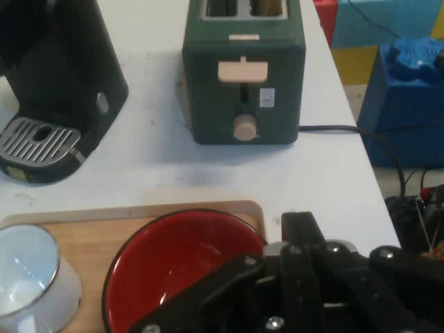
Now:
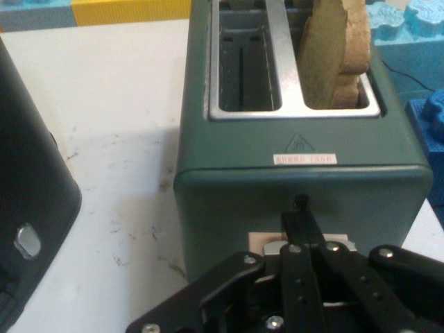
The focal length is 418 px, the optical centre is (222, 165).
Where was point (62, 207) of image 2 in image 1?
[118, 89]
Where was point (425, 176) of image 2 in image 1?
[302, 48]
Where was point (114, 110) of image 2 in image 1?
[147, 38]
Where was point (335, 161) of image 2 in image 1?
[258, 38]
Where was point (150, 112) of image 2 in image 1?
[171, 39]
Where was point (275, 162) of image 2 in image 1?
[230, 38]
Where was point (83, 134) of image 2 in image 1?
[126, 53]
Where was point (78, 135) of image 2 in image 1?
[123, 54]
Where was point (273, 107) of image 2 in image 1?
[232, 15]
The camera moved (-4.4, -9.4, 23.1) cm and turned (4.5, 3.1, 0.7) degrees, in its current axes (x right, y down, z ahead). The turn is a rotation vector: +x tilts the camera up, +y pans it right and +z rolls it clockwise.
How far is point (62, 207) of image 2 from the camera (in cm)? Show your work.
Match in image 1: (118, 89)
Lens distortion: small
Corrected for the turn = (118, 89) rotated by (-4.5, -3.1, -0.7) degrees = (94, 123)
Disparity in y = 123 - 207 = -84 px
Pixels from centre = 123 - 165 = -42 px
Depth = (focal length * move down - pixels from centre * move ahead) / disparity = (418 * (-9.4) - (-42) * 23.1) / (-84) = (-3929.2 - (-970.2)) / (-84) = -2959 / (-84) = 35.2 cm
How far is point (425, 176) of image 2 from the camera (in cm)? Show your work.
Match in image 1: (302, 48)
Lens distortion: small
Corrected for the turn = (302, 48) rotated by (-4.5, -3.1, -0.7) degrees = (276, 83)
Disparity in x = 276 - 425 = -149 px
Pixels from centre = 276 - 222 = 54 px
Depth = (focal length * move right - pixels from centre * move ahead) / disparity = (418 * (-4.4) - 54 * 23.1) / (-149) = (-1839.2 - 1247.4) / (-149) = -3086.6 / (-149) = 20.7 cm
